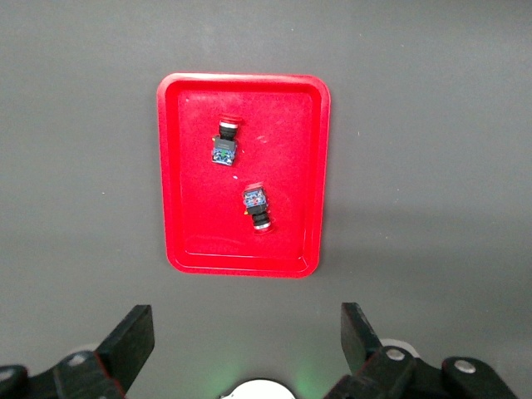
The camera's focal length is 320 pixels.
In the direction the fingers point, how far is the red tray at (213,238) ahead of the jaws?
Options: 412 mm | 711 mm | 1230 mm | 238 mm
412 mm
Is the red tray at (213,238) leftward or rightward of the gripper?
Options: left | right
left
